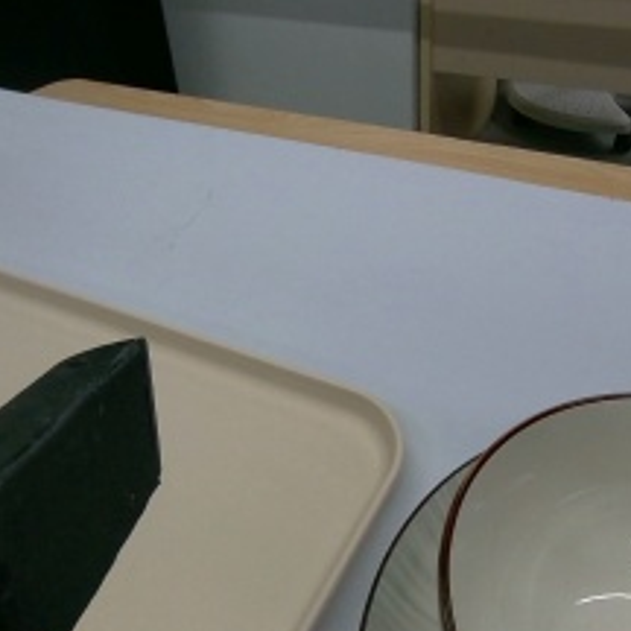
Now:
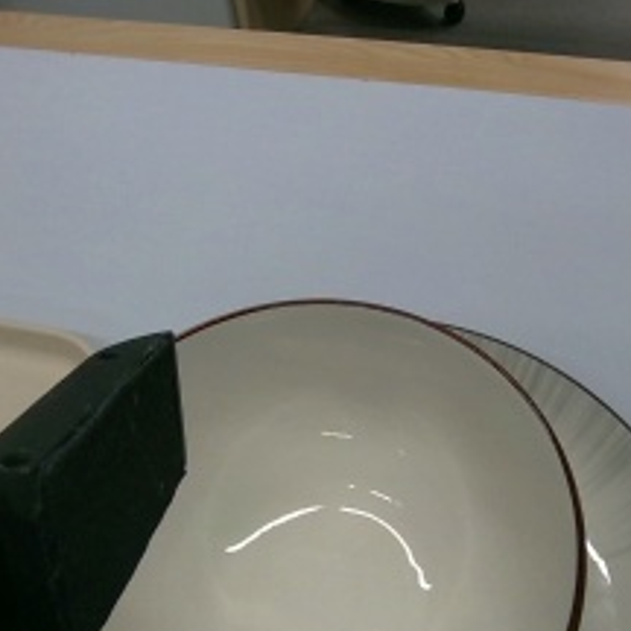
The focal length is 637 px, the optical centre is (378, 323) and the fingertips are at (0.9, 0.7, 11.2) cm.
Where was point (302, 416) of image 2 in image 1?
[626, 505]
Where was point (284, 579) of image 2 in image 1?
out of view
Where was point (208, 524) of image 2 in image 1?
[533, 589]
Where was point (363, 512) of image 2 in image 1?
out of view
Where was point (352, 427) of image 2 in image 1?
out of view
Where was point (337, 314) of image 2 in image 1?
out of view
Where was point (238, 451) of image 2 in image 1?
[562, 532]
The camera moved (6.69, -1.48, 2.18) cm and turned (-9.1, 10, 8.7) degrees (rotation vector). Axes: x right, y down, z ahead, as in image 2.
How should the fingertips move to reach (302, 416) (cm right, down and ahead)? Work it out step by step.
In image 1: (626, 505)
Lens distortion: small
Without the rotation = (626, 505) rotated by (9.1, -10, -8.7) degrees = (515, 365)
Parallax in x = 515 - 302 = 213 px
Pixels from centre = 515 - 378 = 137 px
Depth = (focal length × move right - pixels from centre × move ahead) / parallax = (637 × 6.69 - 137 × 2.18) / 213 = (4261.53 - 298.66) / 213 = 3962.87 / 213 = 18.6 cm
Right of the camera = (x - centre x) × depth / focal length = (302 - 378) × 18.6 / 637 = -2.2 cm
Down from the camera = (y - centre y) × depth / focal length = (416 - 323) × 18.6 / 637 = 2.7 cm
From the fingertips = (right, down, depth) - fingertips = (-2.2, 2.7, 18.6) - (0.9, 0.7, 11.2) = (-3.1, 2.0, 7.4) cm
Between the fingers? no
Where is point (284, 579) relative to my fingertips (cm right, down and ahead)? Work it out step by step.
In image 1: out of view, so can't triangulate
Estimated depth ≈ 18.0 cm
Right of the camera = (x - centre x) × depth / focal length = (284 - 378) × 18.0 / 637 = -2.7 cm
Down from the camera = (y - centre y) × depth / focal length = (579 - 323) × 18.0 / 637 = 7.2 cm
From the fingertips = (right, down, depth) - fingertips = (-2.7, 7.2, 18.0) - (0.9, 0.7, 11.2) = (-3.6, 6.5, 6.8) cm
Between the fingers? no
